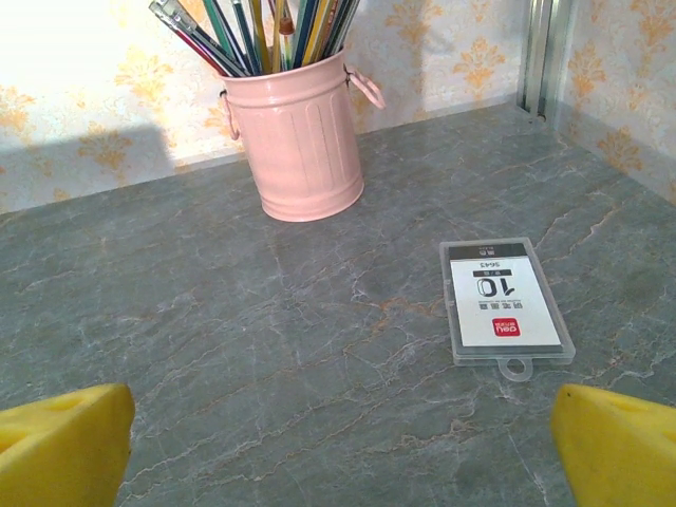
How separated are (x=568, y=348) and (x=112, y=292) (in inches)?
11.64

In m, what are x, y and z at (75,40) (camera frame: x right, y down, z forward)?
(-0.257, -0.202, 0.394)

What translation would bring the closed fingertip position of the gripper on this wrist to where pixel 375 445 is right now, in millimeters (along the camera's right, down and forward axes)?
(14, 51, 88)

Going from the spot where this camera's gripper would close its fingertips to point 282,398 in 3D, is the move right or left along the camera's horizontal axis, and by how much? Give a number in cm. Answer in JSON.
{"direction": "left", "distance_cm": 3.1}

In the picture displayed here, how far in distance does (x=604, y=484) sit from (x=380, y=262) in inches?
8.10

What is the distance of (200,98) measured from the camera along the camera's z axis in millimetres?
441

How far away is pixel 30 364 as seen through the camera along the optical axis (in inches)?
10.03

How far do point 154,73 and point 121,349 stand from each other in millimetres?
300

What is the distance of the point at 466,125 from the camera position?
1.412 feet

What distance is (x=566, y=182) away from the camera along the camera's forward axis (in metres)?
0.318

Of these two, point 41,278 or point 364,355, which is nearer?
point 364,355

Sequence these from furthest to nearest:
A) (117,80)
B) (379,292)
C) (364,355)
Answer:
(117,80) > (379,292) > (364,355)

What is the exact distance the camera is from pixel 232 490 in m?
0.176

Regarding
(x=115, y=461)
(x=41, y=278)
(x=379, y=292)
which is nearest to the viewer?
(x=115, y=461)

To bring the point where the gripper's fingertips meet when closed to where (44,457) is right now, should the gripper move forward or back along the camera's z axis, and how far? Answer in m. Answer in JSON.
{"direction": "back", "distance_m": 0.026}

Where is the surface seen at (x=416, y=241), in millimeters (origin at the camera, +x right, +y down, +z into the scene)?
(52, -6, 291)

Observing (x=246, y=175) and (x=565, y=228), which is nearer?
(x=565, y=228)

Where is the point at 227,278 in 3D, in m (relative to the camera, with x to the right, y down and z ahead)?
(-0.081, 0.020, 0.292)

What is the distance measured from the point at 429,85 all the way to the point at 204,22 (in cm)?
24.8

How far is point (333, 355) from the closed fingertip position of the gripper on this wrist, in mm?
133

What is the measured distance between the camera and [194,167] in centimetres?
47.5

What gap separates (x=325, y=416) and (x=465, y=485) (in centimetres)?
6.7

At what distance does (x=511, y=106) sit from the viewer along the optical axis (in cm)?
45.1

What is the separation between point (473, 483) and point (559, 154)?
0.290 metres

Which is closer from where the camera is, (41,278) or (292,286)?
(292,286)

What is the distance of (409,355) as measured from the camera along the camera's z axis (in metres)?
0.216

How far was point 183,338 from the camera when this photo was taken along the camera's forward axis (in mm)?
252
